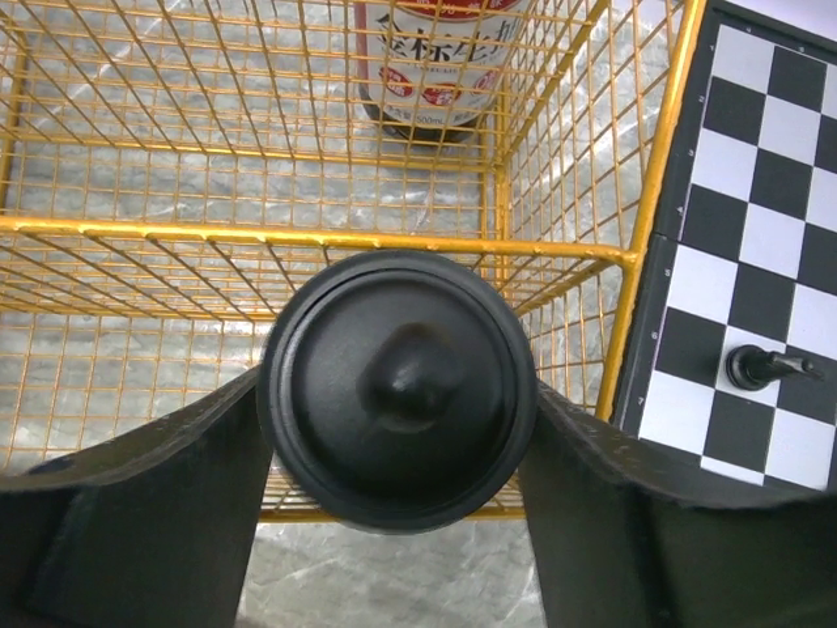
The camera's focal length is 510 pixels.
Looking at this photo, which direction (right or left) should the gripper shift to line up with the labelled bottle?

right

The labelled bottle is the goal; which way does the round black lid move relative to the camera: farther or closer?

farther

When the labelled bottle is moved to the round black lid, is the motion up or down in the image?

down

